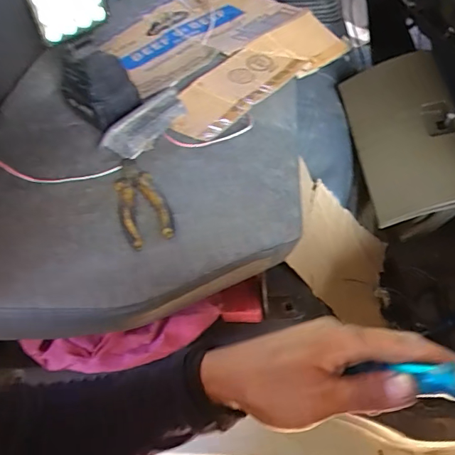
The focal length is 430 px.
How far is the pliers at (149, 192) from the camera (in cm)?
51.6
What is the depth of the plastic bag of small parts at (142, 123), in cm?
59.1
